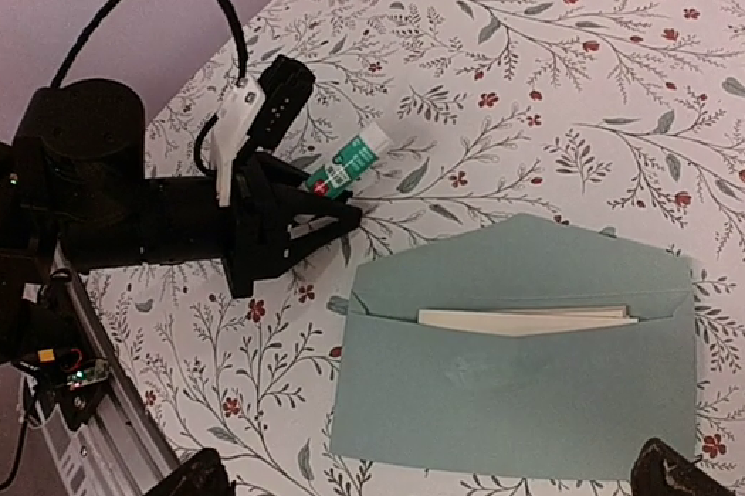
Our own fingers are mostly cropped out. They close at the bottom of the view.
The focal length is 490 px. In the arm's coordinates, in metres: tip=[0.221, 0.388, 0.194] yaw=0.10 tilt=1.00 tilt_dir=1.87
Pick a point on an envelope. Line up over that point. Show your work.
Envelope: pixel (549, 406)
Where the gripper would land: (526, 477)
Error right in the image ≈ 0.017 m
Error up in the image ≈ 0.039 m
Image right, in the arm's axes = (cos(yaw), sin(yaw)) = (cos(0.10), sin(0.10)) = (0.995, 0.100)
Image up, in the arm's axes = (-sin(yaw), cos(yaw)) = (-0.100, 0.995)
Move = error right × image right + error up × image up = 0.017 × (0.995, 0.100) + 0.039 × (-0.100, 0.995) = (0.013, 0.041) m
New position = tip + move = (0.221, 0.388) + (0.013, 0.041) = (0.234, 0.429) m
Length of the move = √(0.013² + 0.041²) = 0.043 m
Already lined up (within 0.02 m)? 0.043 ≥ 0.02, so no
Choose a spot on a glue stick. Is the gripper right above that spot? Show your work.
Glue stick: pixel (354, 160)
Where the gripper would land: (526, 477)
Error right in the image ≈ -0.091 m
Error up in the image ≈ 0.204 m
Image right, in the arm's axes = (cos(yaw), sin(yaw)) = (cos(0.10), sin(0.10)) = (0.995, 0.100)
Image up, in the arm's axes = (-sin(yaw), cos(yaw)) = (-0.100, 0.995)
Move = error right × image right + error up × image up = -0.091 × (0.995, 0.100) + 0.204 × (-0.100, 0.995) = (-0.111, 0.194) m
New position = tip + move = (0.221, 0.388) + (-0.111, 0.194) = (0.110, 0.582) m
Length of the move = √((-0.111)² + 0.194²) = 0.224 m
Lined up (within 0.02 m)? 0.224 ≥ 0.02, so no
